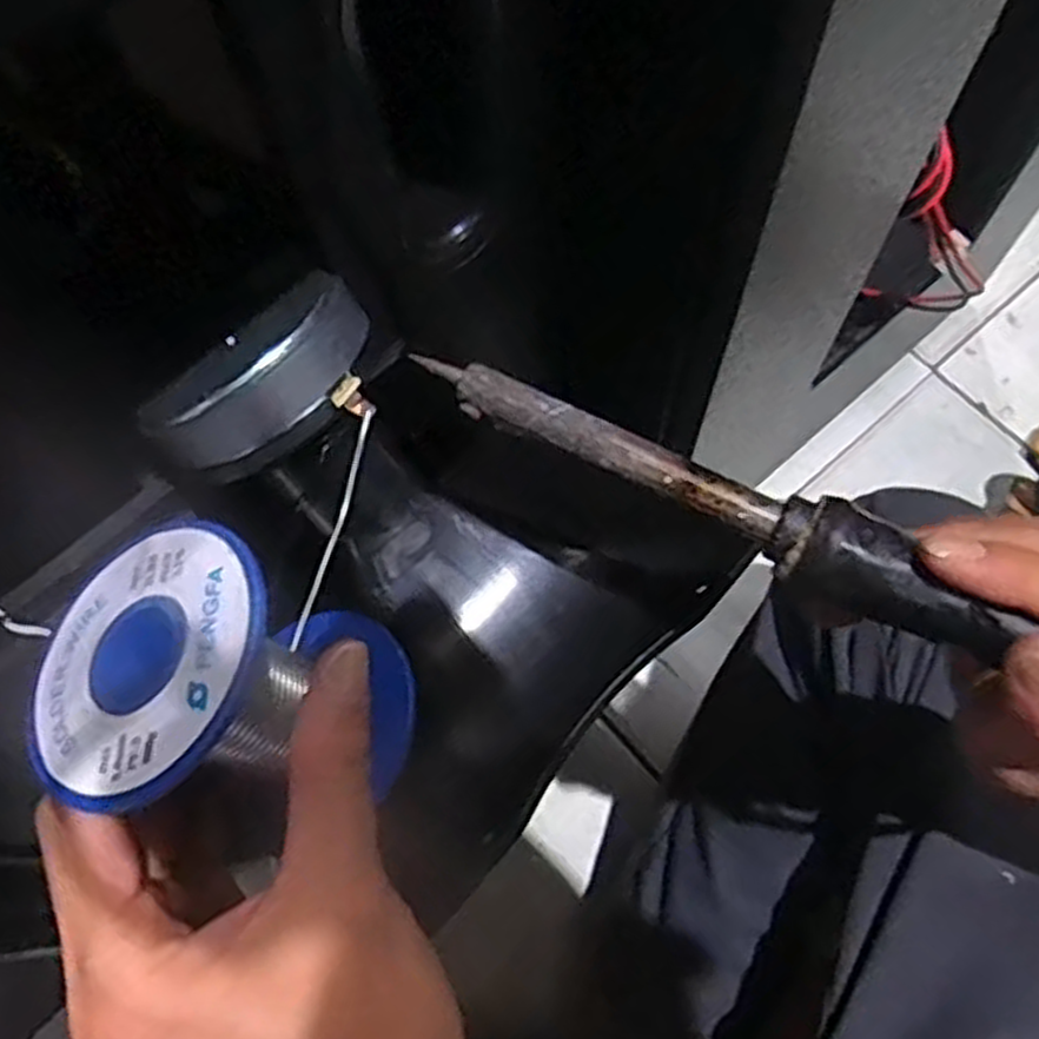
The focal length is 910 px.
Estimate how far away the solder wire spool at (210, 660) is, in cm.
22.1
